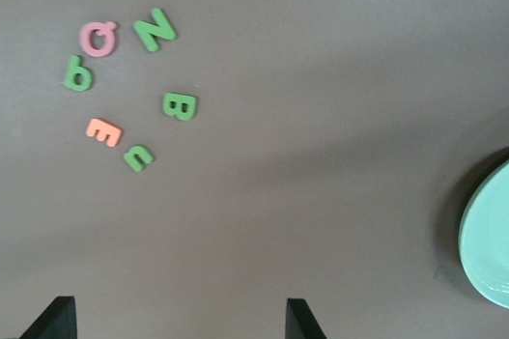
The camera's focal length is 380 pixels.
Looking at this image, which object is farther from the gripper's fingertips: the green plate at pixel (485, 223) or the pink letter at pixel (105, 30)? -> green plate
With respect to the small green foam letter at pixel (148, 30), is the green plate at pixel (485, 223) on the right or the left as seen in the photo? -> right
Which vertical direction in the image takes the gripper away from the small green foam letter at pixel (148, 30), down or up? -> down
